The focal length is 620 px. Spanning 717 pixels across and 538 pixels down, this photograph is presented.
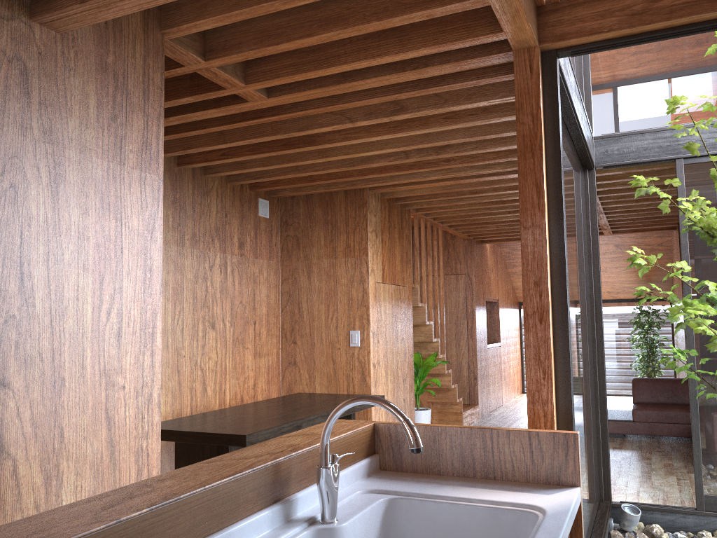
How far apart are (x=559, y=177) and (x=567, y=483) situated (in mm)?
1274

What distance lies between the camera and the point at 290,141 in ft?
12.5

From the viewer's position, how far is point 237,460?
131cm

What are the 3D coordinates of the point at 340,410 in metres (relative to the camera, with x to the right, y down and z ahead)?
(-0.06, 0.29, 1.32)

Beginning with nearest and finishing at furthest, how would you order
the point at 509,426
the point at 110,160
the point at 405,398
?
the point at 110,160 → the point at 405,398 → the point at 509,426

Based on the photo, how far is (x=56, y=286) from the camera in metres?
1.81

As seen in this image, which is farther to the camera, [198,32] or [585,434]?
[585,434]

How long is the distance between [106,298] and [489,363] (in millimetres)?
7066

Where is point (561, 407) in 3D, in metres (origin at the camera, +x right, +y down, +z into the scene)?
(0.73, 0.51, 2.36)

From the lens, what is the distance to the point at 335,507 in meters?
1.34

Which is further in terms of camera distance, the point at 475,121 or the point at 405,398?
the point at 405,398

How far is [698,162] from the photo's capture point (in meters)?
4.07

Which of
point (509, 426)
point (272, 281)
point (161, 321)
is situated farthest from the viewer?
point (509, 426)

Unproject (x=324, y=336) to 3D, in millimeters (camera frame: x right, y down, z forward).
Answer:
(-360, 522, 5065)

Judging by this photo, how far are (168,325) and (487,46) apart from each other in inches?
104

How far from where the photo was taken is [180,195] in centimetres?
418

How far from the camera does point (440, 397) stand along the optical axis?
708 centimetres

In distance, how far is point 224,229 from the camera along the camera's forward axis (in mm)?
4604

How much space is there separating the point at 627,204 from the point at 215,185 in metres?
3.75

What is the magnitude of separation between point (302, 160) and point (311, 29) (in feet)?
5.86

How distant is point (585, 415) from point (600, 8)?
217cm

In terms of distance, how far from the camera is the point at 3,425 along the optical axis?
1.64 metres

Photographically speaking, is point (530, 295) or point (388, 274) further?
point (388, 274)
